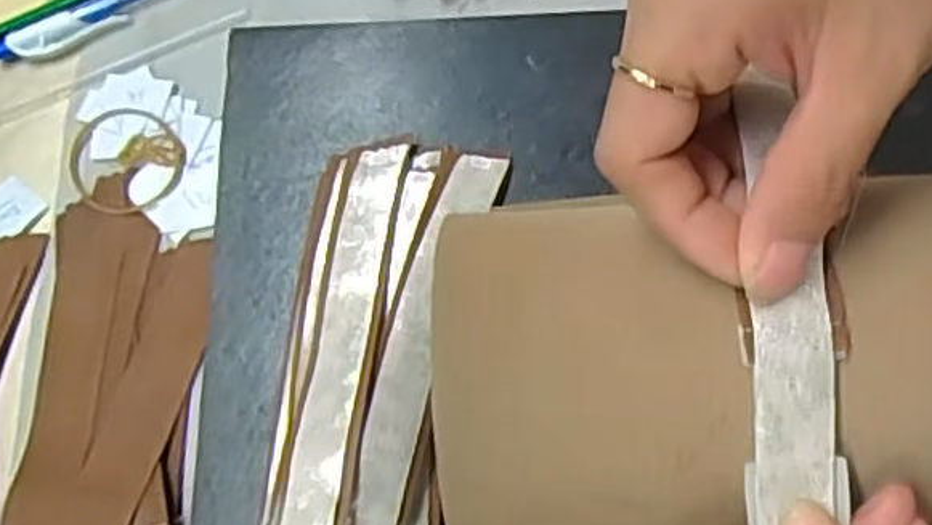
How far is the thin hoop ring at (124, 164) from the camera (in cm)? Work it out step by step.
Opposite edges: (68, 161), (187, 161)
True size ≈ 4.8 cm
Size in pixels = 187 − 68 = 119 px
Focal length ≈ 950 px
Distance from the camera = focal length × true size ÷ size in pixels = 950 × 4.8 ÷ 119 = 38.3 cm
